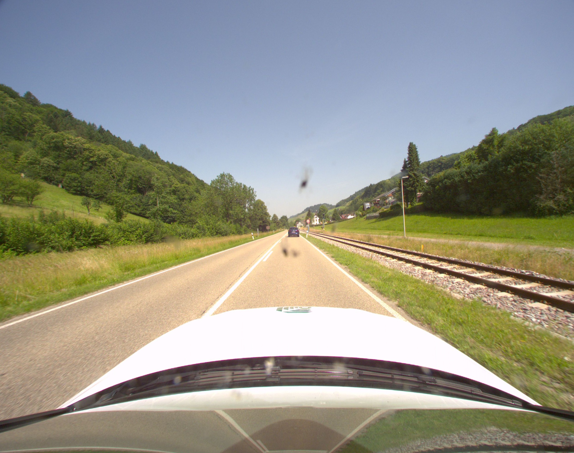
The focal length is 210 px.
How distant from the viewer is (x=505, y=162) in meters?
31.0

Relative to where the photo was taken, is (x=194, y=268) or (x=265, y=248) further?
(x=265, y=248)

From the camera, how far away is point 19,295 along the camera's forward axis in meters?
4.94

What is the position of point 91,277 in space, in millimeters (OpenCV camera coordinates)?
(-6241, 1620, 6720)

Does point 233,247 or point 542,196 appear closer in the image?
point 233,247

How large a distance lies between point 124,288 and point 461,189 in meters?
47.4

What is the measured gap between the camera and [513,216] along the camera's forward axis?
2894cm

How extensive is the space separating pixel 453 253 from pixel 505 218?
2667 centimetres

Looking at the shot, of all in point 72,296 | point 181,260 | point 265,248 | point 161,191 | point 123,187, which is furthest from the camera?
point 161,191

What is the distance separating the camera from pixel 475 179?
116 feet

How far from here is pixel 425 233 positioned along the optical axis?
30504mm

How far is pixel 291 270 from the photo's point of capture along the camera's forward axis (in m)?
7.72

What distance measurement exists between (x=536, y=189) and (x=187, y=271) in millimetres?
39486

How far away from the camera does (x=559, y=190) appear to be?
25118 mm

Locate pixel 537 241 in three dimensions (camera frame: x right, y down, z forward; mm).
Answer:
(17521, 1148, 15276)

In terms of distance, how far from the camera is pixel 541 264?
7.58 meters

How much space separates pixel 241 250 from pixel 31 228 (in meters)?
21.9

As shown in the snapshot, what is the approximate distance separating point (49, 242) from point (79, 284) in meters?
22.4

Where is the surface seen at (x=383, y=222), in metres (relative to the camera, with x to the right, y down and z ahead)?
(25.47, -0.82, 59.30)

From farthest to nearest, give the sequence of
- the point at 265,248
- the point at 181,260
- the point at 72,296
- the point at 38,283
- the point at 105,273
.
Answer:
the point at 265,248
the point at 181,260
the point at 105,273
the point at 38,283
the point at 72,296

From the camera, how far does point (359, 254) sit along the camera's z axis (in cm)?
1292

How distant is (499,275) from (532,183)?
32.3 metres

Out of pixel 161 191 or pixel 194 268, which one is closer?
pixel 194 268
